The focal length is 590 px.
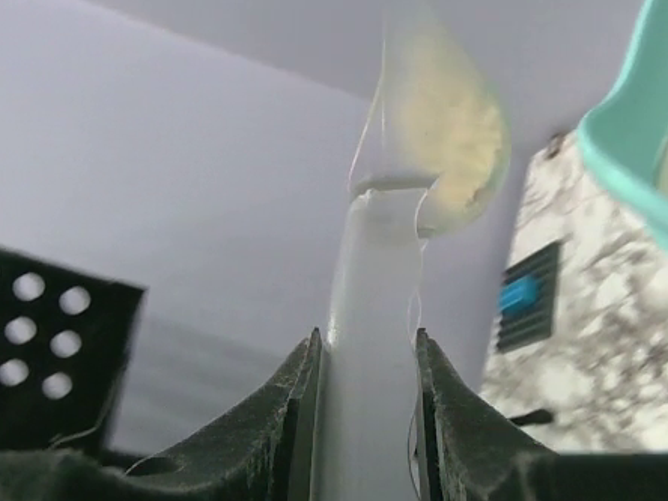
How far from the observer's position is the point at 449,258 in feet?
2.890

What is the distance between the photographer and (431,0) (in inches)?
25.73

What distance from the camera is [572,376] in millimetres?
618

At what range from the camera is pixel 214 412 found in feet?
2.597

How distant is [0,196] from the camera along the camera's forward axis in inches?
31.69

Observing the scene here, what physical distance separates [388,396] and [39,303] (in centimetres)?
52.4

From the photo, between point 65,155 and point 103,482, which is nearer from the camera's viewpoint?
point 103,482

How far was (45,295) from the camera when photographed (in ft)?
1.839

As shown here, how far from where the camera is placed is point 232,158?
856 millimetres

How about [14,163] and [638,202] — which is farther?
[14,163]

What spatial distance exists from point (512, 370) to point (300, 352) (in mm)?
681

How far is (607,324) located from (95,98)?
71.6 cm

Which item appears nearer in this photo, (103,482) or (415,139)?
(103,482)

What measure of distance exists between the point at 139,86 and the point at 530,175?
0.584 meters

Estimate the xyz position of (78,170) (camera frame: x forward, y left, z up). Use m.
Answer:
(0.825, 0.336, 0.105)

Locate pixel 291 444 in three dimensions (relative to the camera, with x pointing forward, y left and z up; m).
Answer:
(0.092, 0.007, -0.030)

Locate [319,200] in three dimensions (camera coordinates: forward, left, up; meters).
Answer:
(0.863, 0.019, 0.071)

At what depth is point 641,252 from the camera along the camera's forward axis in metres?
0.568

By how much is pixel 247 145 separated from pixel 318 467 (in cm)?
78.5

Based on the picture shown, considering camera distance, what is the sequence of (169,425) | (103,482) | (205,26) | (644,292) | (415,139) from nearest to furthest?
(103,482), (415,139), (644,292), (169,425), (205,26)

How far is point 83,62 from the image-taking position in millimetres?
851

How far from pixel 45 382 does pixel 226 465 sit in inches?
22.15

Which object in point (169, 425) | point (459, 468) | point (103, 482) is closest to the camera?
point (103, 482)
